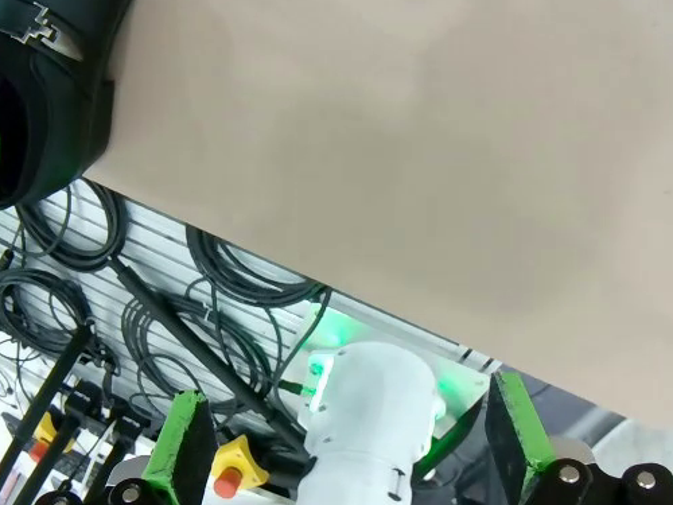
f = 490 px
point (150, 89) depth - 303 mm
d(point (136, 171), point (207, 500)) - 615 mm
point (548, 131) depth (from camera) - 261 mm
